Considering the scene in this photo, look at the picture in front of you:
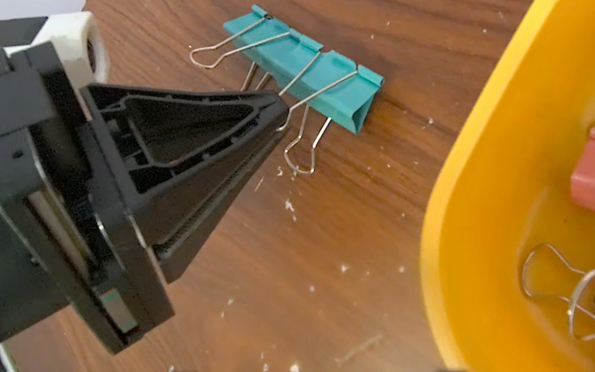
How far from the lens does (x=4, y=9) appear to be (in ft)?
1.352

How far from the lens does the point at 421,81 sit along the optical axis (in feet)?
0.724

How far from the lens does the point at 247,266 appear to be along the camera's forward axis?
0.877 feet

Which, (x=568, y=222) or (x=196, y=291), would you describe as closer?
(x=568, y=222)

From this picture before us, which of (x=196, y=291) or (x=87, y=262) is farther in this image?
(x=196, y=291)

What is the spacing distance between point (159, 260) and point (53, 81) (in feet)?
0.225

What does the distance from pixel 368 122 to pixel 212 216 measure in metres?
0.094

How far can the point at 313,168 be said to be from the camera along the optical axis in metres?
0.250

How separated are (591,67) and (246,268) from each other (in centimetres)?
18.6

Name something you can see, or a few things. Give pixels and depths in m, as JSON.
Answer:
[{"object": "storage box", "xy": [511, 118], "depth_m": 0.147}]

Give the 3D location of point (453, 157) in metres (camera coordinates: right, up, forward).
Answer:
(0.047, 0.009, 0.143)

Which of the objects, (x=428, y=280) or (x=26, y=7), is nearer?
(x=428, y=280)

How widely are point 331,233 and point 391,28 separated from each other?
0.101 meters

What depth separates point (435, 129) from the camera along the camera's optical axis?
0.214 m

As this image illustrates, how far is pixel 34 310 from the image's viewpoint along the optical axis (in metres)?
0.159

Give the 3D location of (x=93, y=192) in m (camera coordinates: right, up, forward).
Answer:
(-0.064, -0.002, 0.147)

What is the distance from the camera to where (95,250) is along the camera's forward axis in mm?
153

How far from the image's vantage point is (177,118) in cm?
19.8
